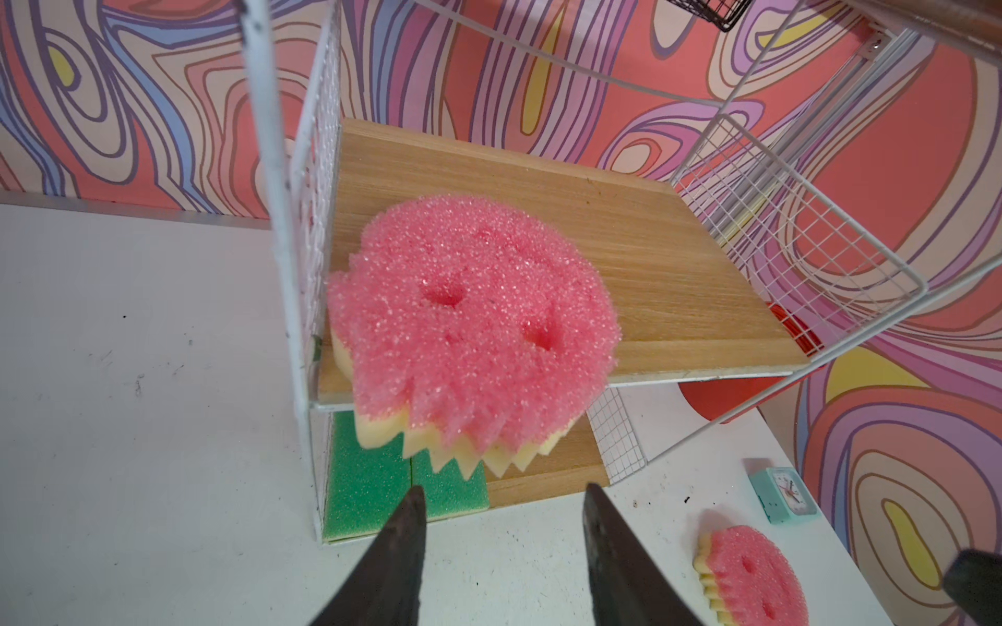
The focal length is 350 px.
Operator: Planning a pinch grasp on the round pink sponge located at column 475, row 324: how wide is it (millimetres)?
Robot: 98 mm
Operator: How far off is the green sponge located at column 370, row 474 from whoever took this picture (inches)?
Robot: 11.9 in
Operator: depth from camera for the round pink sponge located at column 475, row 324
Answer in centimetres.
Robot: 11.4 cm
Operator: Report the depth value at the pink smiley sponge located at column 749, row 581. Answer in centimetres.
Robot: 35.5 cm
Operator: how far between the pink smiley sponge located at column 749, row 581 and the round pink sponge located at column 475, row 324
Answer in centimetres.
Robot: 43.6 cm
